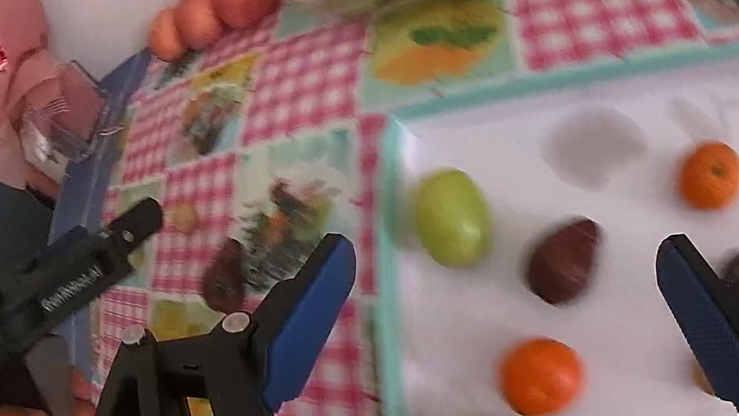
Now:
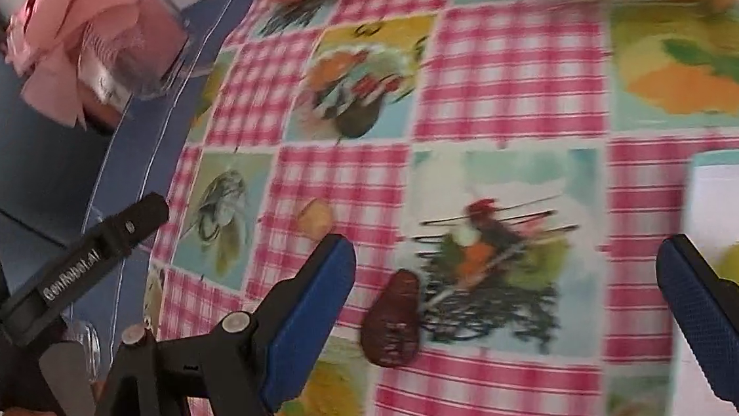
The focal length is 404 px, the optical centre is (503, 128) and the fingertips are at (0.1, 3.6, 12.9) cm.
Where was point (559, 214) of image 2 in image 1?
[325, 182]
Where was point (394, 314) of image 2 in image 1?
[225, 275]
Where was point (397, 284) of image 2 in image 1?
[228, 252]
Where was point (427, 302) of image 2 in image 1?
[248, 263]
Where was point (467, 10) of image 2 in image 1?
[283, 41]
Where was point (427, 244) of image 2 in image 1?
[247, 220]
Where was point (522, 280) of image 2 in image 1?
[304, 235]
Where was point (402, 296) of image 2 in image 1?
[230, 261]
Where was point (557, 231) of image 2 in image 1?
[324, 195]
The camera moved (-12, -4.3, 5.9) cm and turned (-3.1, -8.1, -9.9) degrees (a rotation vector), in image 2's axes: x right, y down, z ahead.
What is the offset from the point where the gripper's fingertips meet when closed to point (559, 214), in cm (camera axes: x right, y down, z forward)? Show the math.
In image 1: (325, 182)
Lens distortion: too large to triangulate
Depth ≈ 21.6 cm
Right of the camera = (x − centre x) × depth / focal length = (559 − 503) × 21.6 / 404 = 3.0 cm
Down from the camera = (y − centre y) × depth / focal length = (214 − 128) × 21.6 / 404 = 4.6 cm
From the fingertips = (right, down, depth) − fingertips = (3.0, 4.6, 21.6) − (0.1, 3.6, 12.9) = (2.9, 1.0, 8.7) cm
Is that point where the fingertips would close? no
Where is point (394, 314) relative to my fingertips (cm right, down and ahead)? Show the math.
In image 1: (225, 275)
Lens distortion: large, but it has little effect on this depth
Without the rotation = (225, 275) rotated by (3.1, 8.1, 9.9) degrees = (288, 200)
Shift in y = 200 − 314 = -114 px
Pixels from centre = 200 − 128 = 72 px
Depth = (focal length × move down − pixels from centre × move ahead) / shift = (404 × (-4.3) − 72 × 5.9) / (-114) = (-1737.2 − 424.8) / (-114) = -2162 / (-114) = 19.0 cm
Right of the camera ≈ -5.7 cm
Down from the camera ≈ 9.8 cm
From the fingertips = (right, down, depth) − fingertips = (-5.7, 9.8, 19.0) − (0.1, 3.6, 12.9) = (-5.8, 6.2, 6.1) cm
Is that point where the fingertips would close? no
